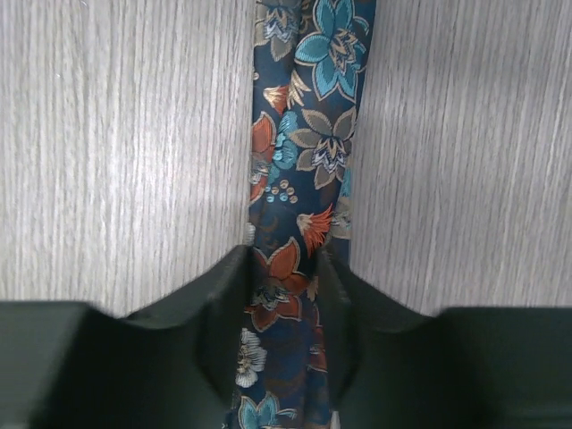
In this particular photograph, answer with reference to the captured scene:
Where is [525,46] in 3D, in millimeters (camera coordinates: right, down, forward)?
(106, -74, 153)

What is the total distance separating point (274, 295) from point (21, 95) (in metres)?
0.13

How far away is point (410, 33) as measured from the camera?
148 mm

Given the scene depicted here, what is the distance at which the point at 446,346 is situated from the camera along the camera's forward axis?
0.126ft

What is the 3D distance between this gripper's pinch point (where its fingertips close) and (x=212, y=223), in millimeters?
33

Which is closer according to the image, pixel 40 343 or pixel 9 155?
pixel 40 343

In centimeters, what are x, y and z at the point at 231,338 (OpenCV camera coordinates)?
(-1.8, 3.9, 10.9)

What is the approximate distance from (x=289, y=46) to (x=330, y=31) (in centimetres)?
1.6

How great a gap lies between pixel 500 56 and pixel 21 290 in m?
0.23

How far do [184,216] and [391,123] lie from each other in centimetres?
9.8

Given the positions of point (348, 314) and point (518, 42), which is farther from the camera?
point (518, 42)

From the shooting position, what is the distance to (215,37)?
14.1 cm

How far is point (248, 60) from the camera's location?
0.14 metres

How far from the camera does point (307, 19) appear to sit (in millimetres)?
130

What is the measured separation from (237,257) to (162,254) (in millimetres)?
41

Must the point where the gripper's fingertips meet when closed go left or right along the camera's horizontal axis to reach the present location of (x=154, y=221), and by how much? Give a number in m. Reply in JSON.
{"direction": "left", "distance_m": 0.054}

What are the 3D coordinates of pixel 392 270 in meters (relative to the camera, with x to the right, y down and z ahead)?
(0.048, 0.026, 0.160)

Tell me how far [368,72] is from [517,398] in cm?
14.2

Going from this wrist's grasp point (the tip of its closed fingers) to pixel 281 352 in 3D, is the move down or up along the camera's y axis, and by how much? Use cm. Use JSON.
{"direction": "down", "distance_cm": 3.9}

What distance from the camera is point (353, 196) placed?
0.506 feet

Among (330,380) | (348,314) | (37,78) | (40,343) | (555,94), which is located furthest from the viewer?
(555,94)

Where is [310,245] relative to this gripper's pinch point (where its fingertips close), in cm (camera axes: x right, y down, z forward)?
(1.2, -0.6, -1.0)

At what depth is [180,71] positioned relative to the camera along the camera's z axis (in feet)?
0.46

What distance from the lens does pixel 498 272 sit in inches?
6.52

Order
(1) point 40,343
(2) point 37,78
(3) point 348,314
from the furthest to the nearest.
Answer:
(2) point 37,78
(3) point 348,314
(1) point 40,343

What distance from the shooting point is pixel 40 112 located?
139 millimetres
